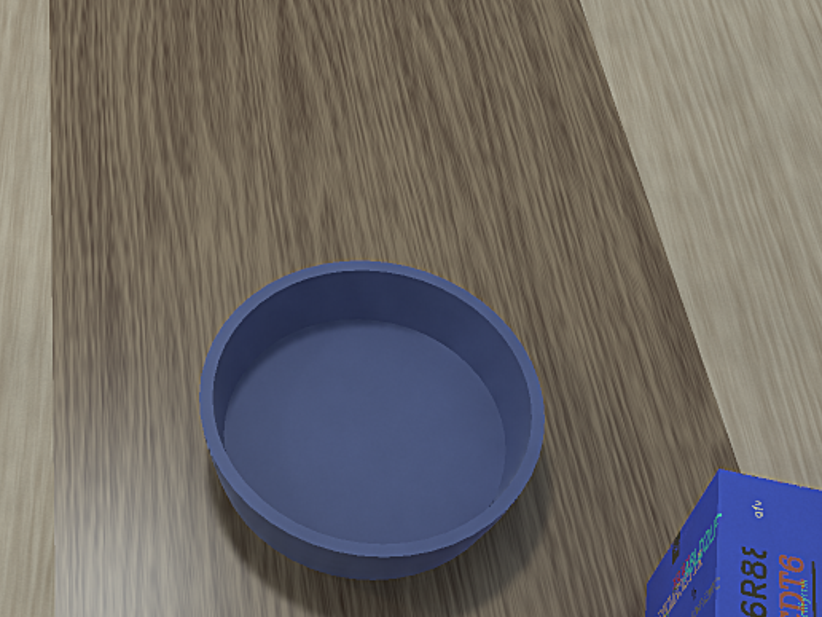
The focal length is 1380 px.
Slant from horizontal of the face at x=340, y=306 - 78°
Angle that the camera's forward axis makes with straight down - 37°
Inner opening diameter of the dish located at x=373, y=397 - 4.3in
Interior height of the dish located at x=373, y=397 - 1.0in
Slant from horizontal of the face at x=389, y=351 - 0°
